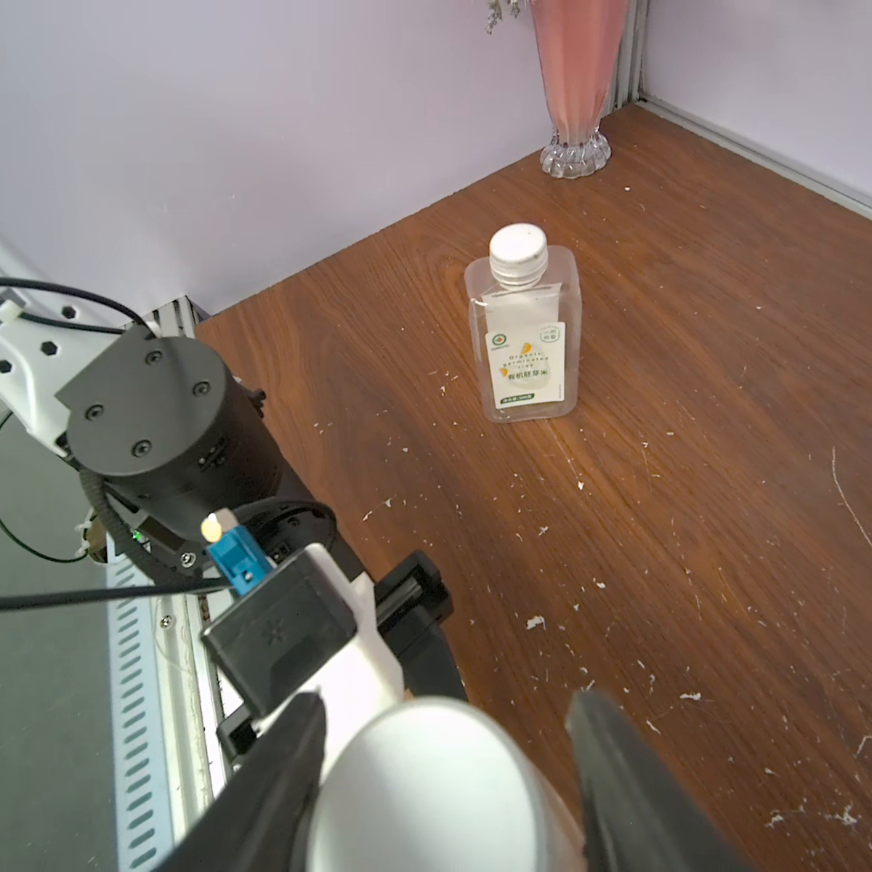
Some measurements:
Query: Does the white round plastic cap near (429, 801) miss out on being the more distant of it and the white bottle cap near (521, 243) from the lens?
Result: yes
Query: If a portrait-mode effect kept the foreground crisp and blurred the background, which of the white round plastic cap near (429, 801) or the white bottle cap near (521, 243) would end up sharper?
Result: the white round plastic cap
